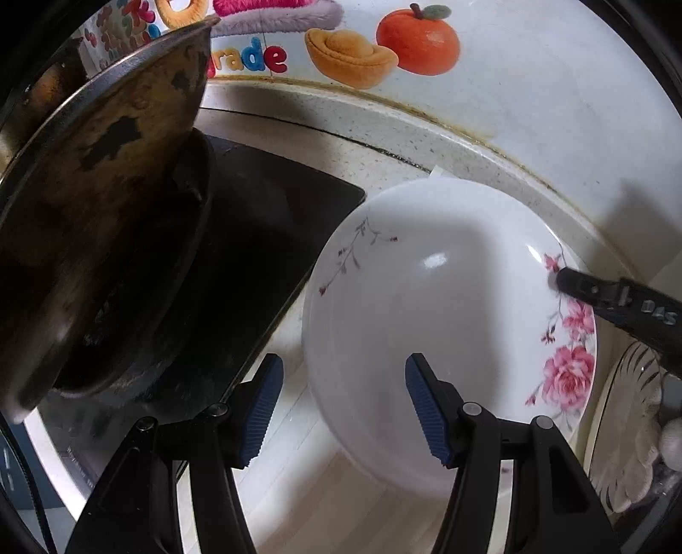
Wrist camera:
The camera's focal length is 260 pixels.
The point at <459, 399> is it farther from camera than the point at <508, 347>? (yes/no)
No
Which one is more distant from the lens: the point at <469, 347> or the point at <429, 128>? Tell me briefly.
Looks like the point at <429, 128>.
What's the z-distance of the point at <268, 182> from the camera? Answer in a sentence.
The camera is 0.225 metres from the point at <268, 182>.
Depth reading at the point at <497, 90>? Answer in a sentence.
Its depth is about 0.137 metres.
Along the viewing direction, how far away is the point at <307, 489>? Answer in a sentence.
The camera is 0.139 metres from the point at <307, 489>.
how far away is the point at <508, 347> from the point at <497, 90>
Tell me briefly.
Approximately 0.203 metres.
